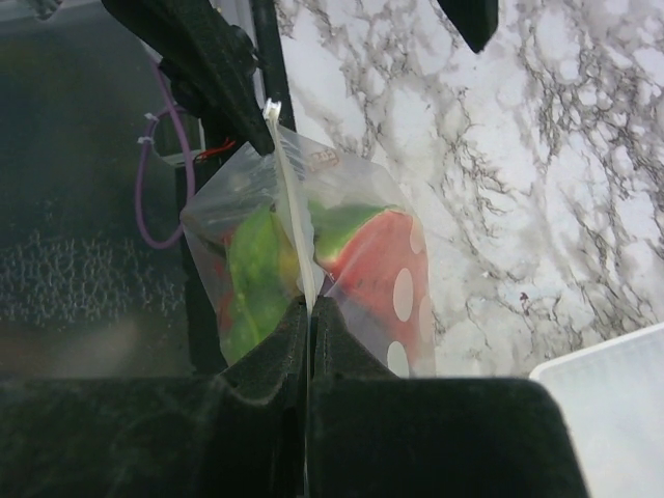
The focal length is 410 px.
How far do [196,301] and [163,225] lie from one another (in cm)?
10.4

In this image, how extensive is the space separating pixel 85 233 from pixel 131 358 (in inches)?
6.55

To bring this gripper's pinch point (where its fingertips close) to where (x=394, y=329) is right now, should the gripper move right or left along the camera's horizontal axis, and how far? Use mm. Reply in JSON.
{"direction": "right", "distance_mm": 37}

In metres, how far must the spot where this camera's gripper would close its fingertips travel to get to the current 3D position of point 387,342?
0.07

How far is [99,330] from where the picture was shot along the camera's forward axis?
0.46 meters

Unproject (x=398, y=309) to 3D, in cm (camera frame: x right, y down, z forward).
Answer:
(3.4, 3.1, 21.8)

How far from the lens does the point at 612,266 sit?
434 mm

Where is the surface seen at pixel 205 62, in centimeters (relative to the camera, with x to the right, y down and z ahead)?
(-3.4, -5.0, 10.7)

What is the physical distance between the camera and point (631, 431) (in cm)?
38.7

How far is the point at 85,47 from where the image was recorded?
56.9cm

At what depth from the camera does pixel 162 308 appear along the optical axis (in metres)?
0.46

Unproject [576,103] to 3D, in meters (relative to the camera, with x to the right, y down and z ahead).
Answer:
(0.295, -0.182, 0.491)

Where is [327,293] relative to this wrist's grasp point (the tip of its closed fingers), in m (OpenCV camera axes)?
(0.003, -0.003, 0.016)

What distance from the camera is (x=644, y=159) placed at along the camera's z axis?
46.5 centimetres

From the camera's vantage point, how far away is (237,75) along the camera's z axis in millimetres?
111

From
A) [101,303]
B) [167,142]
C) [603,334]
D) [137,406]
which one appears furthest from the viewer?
[167,142]

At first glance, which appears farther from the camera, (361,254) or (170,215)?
(170,215)

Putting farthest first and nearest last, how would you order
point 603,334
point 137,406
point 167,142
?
point 167,142
point 603,334
point 137,406

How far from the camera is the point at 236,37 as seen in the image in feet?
1.28

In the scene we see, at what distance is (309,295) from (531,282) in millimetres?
370

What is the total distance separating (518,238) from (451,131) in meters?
0.15

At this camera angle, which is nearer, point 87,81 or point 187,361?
point 187,361

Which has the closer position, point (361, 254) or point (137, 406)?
point (137, 406)

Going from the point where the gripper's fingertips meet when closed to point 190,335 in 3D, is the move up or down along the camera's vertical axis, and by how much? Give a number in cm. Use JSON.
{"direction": "down", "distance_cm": 7.3}

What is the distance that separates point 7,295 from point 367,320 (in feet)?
1.63

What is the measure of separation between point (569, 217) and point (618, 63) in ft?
0.73

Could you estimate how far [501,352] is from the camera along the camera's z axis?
418 mm
